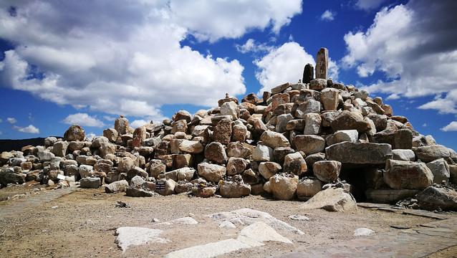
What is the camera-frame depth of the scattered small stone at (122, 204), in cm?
707.4
